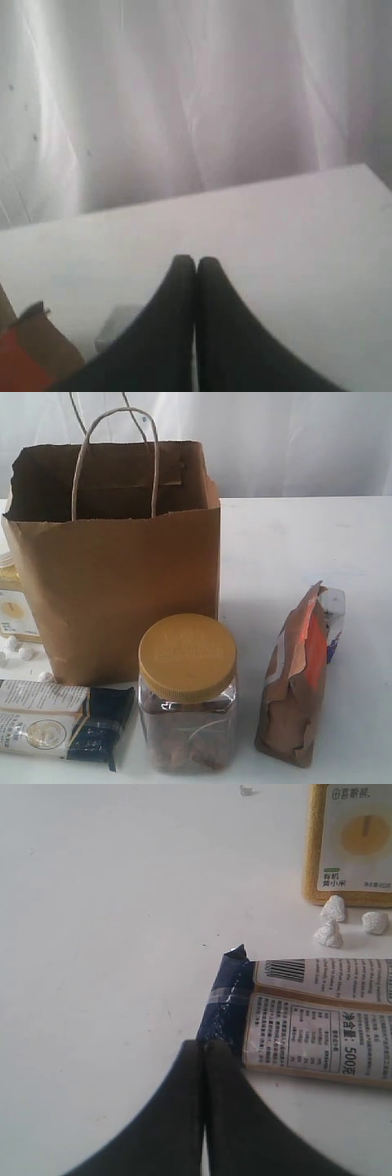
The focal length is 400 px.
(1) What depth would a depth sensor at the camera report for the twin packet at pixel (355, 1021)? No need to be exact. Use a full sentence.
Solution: The camera sees the twin packet at pixel (355, 1021) at a depth of 22 centimeters.
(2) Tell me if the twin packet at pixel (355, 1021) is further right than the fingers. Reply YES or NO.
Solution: YES
